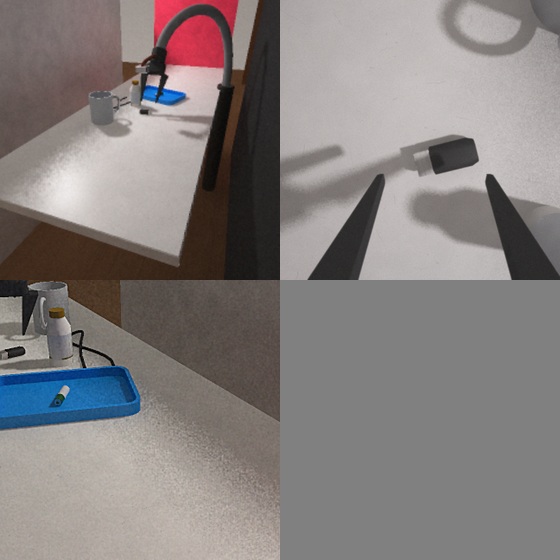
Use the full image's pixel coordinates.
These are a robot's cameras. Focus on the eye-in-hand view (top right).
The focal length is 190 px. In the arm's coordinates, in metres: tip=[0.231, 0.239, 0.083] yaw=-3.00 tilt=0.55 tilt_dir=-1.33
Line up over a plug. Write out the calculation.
Plug: pixel (447, 157)
Where the gripper would land: (437, 167)
Error right in the image ≈ 0.007 m
Error up in the image ≈ 0.008 m
Image right, in the arm's axes = (cos(yaw), sin(yaw)) = (cos(-3.00), sin(-3.00)) = (-0.990, -0.141)
Image up, in the arm's axes = (-sin(yaw), cos(yaw)) = (0.141, -0.990)
Move = error right × image right + error up × image up = 0.007 × (-0.990, -0.141) + 0.008 × (0.141, -0.990) = (-0.006, -0.009) m
New position = tip + move = (0.231, 0.239) + (-0.006, -0.009) = (0.225, 0.230) m
Distance to move = √((-0.006)² + (-0.009)²) = 0.011 m
Already lined up (within 0.02 m)? 0.011 < 0.02, so yes
